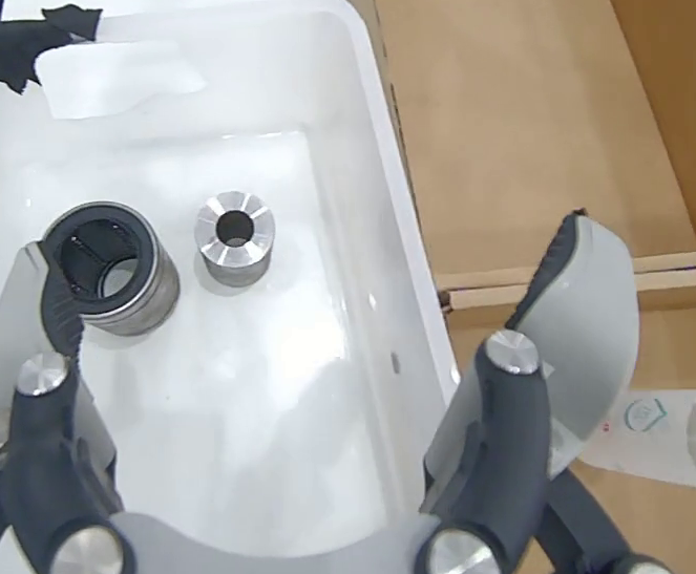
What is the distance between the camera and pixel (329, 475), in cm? Roughly 26.6 cm.
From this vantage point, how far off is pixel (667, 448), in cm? 21.4 cm from the camera.
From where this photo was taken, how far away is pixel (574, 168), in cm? The camera is 31.9 cm from pixel (574, 168).
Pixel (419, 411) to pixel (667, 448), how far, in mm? My estimate is 100 mm.
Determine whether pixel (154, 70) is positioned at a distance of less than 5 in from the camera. No
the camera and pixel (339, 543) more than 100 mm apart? Yes
